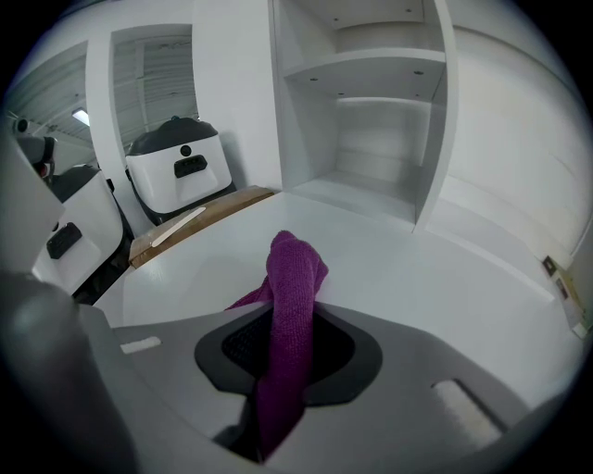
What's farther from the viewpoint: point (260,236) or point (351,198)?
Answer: Point (351,198).
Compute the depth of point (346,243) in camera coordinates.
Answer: 18.0 cm.
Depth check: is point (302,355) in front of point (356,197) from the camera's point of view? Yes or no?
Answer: Yes.
